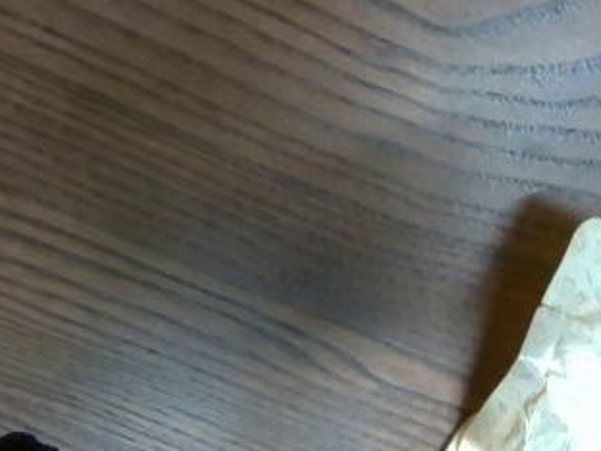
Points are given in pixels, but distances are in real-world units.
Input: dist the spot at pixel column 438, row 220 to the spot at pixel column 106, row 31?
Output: 113 mm
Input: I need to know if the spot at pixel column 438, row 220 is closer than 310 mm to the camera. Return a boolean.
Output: true
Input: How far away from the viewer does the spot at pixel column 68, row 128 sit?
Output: 196 mm
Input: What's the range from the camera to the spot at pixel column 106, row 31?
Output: 188 mm
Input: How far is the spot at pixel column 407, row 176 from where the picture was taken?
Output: 192 mm
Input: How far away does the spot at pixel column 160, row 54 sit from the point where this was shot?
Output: 189 mm
